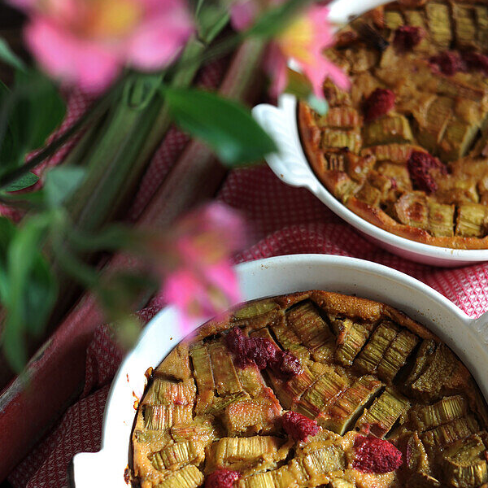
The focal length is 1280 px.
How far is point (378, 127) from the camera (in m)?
0.760
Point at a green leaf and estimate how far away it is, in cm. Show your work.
Position in the image: (220, 124)
Edges: (162, 89), (267, 153)
Span in pixels = √((267 - 162)² + (153 - 89)²) = 123 px
Actual span ≈ 4.5 cm
Depth = focal length · actual span / span in pixels = 1280 · 4.5 / 123 = 46.8 cm
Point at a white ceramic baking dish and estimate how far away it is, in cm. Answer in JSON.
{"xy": [476, 345], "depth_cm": 65.5}
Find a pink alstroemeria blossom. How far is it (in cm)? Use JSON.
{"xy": [98, 3], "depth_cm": 42.3}
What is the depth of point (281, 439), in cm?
65.5
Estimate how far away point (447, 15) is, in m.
0.801
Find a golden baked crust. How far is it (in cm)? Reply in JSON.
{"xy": [322, 468], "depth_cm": 64.3}
